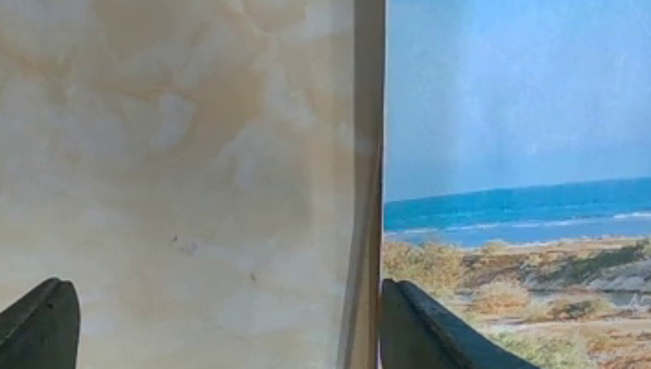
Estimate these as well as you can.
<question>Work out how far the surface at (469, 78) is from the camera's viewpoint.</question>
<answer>About 160 mm</answer>
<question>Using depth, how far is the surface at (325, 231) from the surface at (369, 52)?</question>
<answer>About 40 mm</answer>
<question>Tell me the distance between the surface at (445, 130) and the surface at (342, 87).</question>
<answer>About 23 mm</answer>
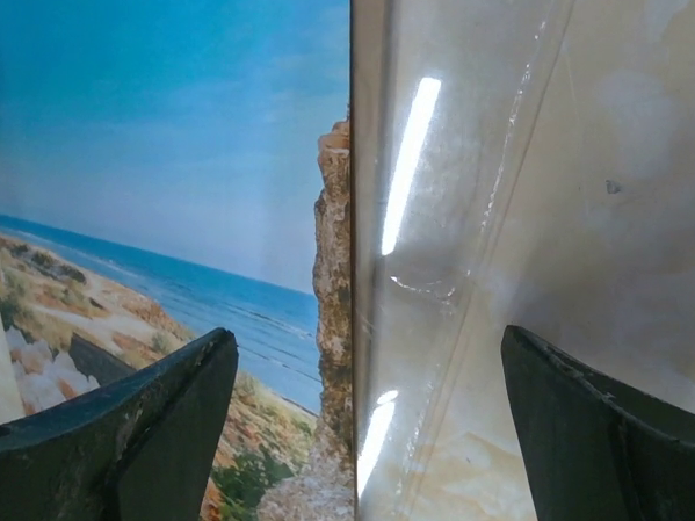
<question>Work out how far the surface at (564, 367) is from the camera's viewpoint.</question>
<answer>About 106 mm</answer>
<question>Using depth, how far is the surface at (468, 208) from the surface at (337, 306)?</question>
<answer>About 63 mm</answer>
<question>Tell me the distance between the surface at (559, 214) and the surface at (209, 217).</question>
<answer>About 140 mm</answer>
